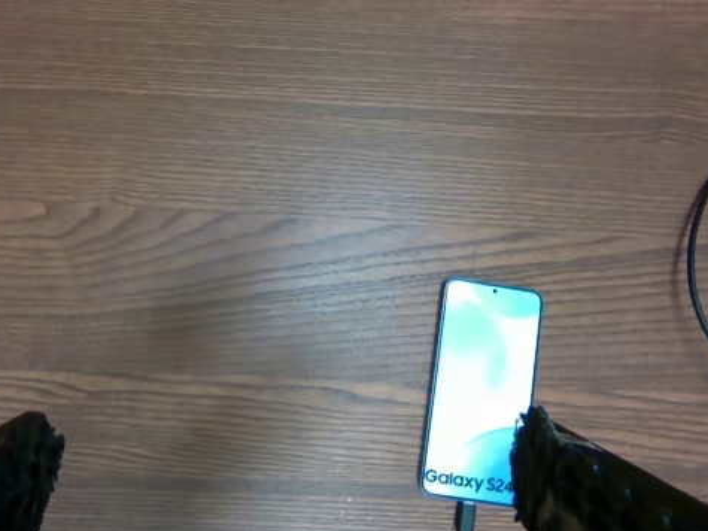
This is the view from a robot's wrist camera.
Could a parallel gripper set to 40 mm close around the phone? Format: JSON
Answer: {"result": false}
